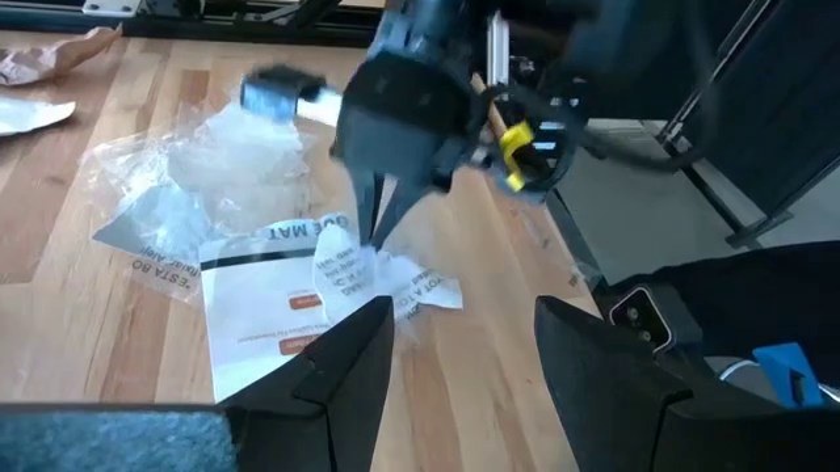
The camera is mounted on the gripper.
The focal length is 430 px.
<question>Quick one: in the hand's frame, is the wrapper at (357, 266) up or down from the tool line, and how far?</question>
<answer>7.6 centimeters down.</answer>
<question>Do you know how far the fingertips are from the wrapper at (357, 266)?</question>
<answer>Roughly 22.6 centimeters.</answer>
